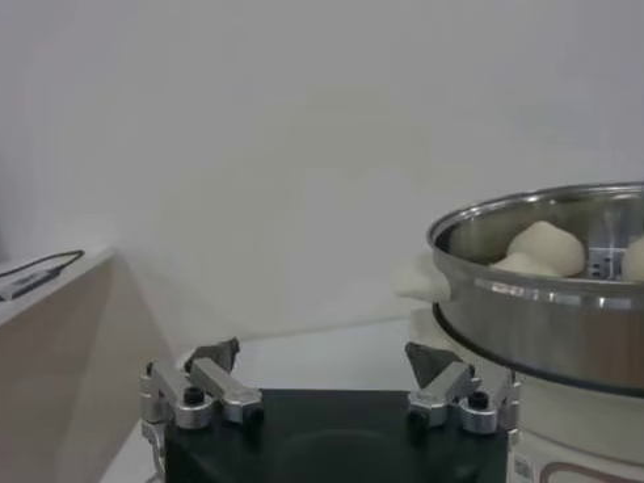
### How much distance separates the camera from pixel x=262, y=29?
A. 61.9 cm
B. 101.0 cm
A

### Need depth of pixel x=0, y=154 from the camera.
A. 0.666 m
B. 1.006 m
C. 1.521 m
A

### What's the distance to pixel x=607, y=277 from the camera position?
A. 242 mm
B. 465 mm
B

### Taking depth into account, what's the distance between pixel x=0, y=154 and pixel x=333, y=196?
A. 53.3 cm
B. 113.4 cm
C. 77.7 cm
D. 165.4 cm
A

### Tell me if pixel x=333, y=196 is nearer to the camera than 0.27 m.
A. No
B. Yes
A

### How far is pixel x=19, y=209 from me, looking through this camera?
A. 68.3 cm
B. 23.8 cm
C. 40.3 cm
A

